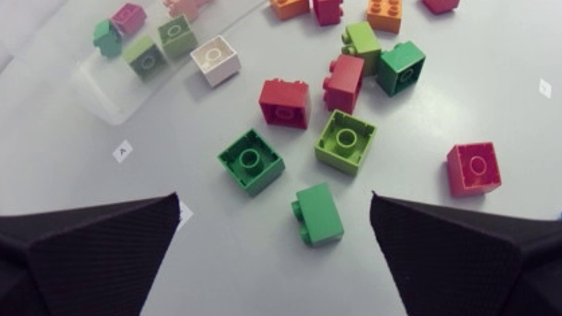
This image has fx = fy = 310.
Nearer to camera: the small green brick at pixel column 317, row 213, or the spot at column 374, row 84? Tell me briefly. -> That would be the small green brick at pixel column 317, row 213.
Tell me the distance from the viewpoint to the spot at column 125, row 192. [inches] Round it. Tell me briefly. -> Looks like 9in.
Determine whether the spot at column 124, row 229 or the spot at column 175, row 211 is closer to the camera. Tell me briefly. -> It's the spot at column 124, row 229.
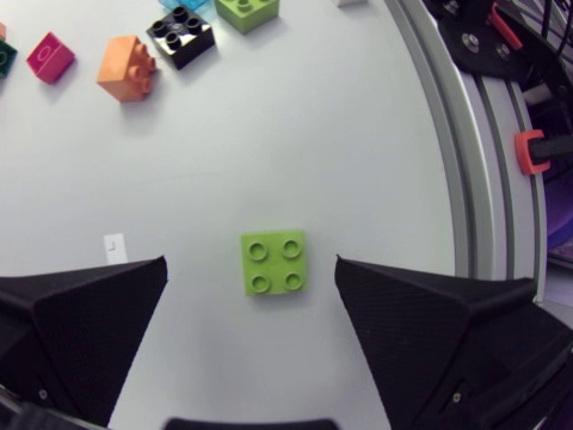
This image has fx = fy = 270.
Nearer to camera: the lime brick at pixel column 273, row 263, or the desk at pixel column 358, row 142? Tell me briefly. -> That would be the lime brick.
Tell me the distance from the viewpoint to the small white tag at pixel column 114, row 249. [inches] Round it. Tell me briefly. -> Looks like 5in.
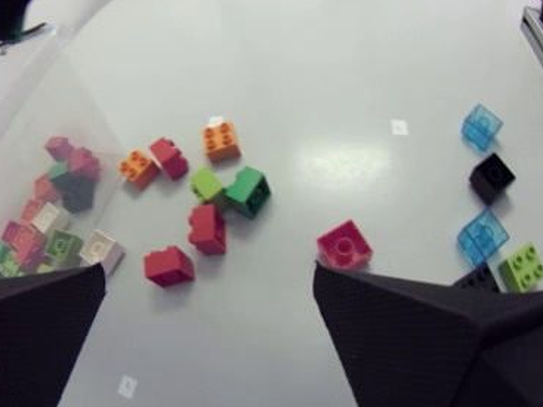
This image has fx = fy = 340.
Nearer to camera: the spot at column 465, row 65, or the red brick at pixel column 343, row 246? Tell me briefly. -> That would be the red brick at pixel column 343, row 246.
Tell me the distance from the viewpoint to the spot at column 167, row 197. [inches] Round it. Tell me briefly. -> Looks like 13in.
